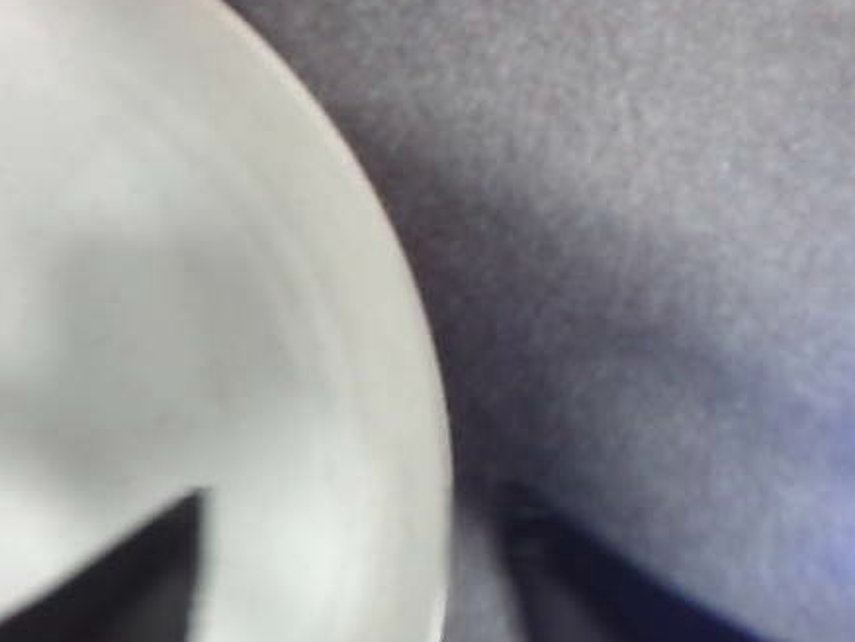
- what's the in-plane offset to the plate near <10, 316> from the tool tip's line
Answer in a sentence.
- Lining the jaws up with the plate near <10, 316> requires a translation of 6.1 cm left and 2.0 cm up.
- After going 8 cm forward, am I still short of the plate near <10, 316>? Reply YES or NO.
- NO
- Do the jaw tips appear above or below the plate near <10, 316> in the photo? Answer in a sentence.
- The jaw tips appear below the plate near <10, 316> in the photo.
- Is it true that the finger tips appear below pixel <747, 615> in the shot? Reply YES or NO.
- NO.
